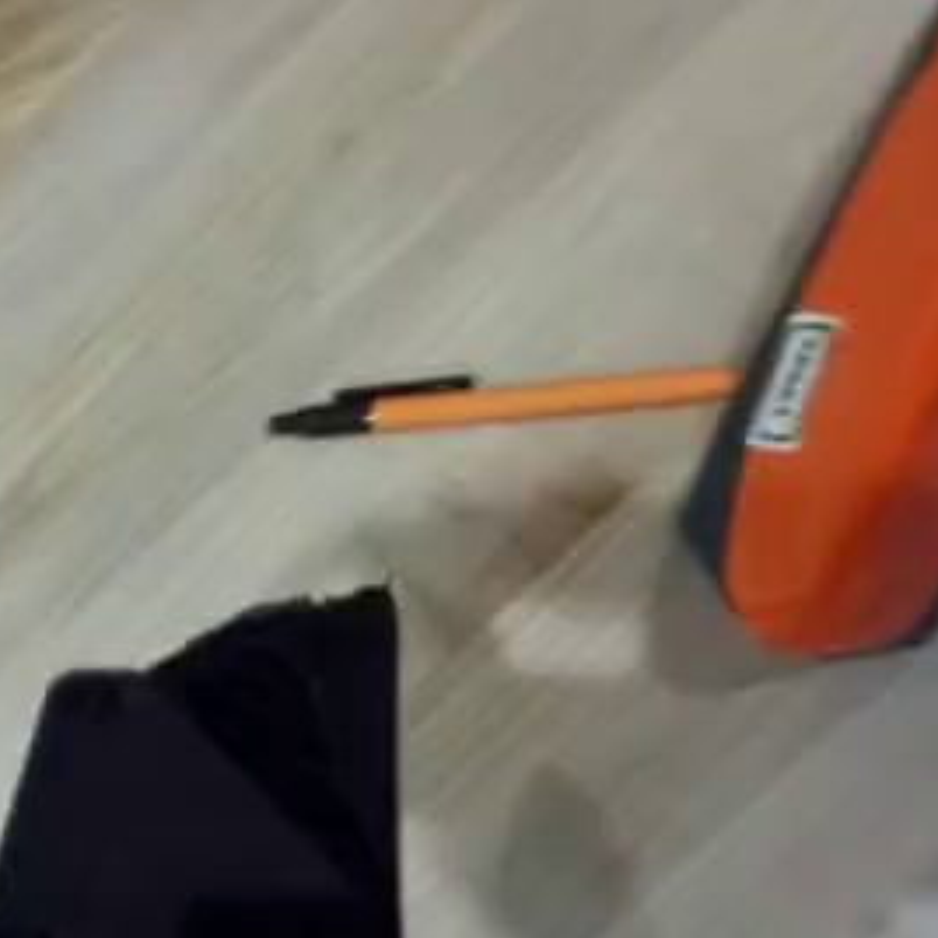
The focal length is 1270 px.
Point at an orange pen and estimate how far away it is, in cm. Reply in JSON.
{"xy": [516, 404], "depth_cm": 38.6}
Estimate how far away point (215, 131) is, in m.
0.42
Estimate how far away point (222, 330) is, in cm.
41.0
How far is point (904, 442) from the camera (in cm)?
29.2
